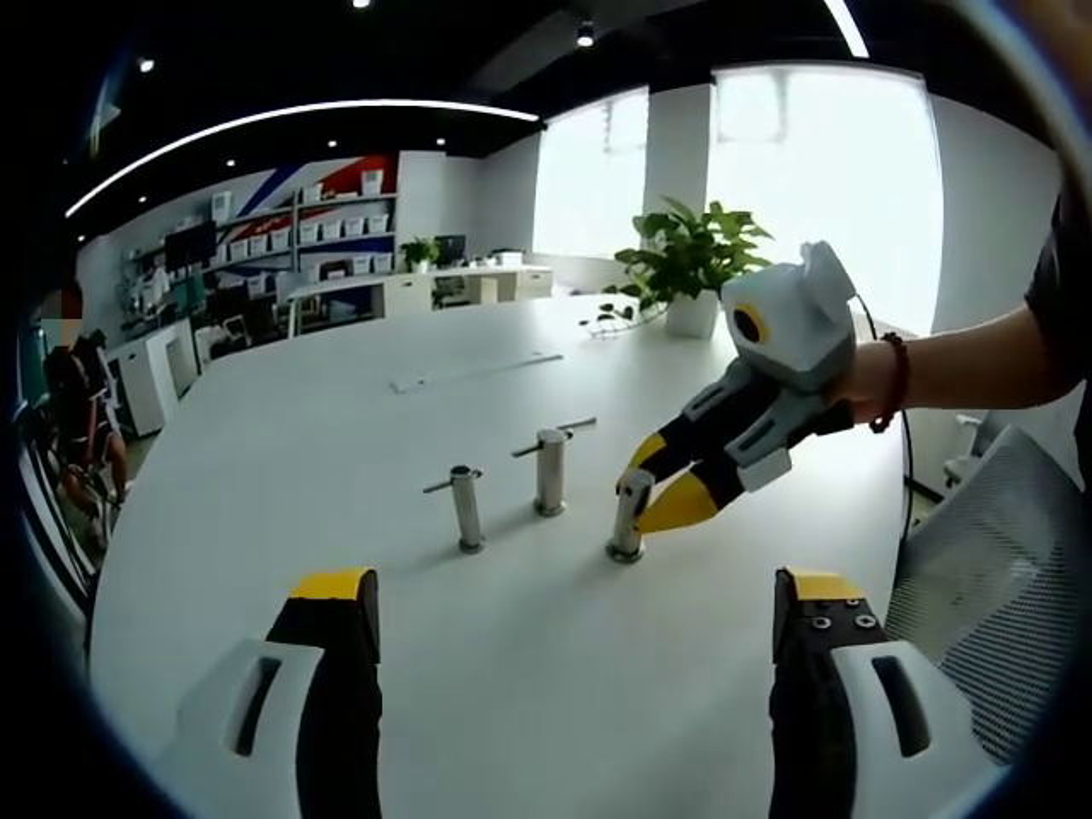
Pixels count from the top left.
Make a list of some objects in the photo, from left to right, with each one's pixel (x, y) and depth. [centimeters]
- white storage bin: [371, 180]; 362.5 cm
- white desk: [401, 294]; 252.3 cm
- green potted plant: [420, 253]; 287.1 cm
- black computer monitor: [451, 248]; 335.2 cm
- green potted plant: [685, 261]; 75.9 cm

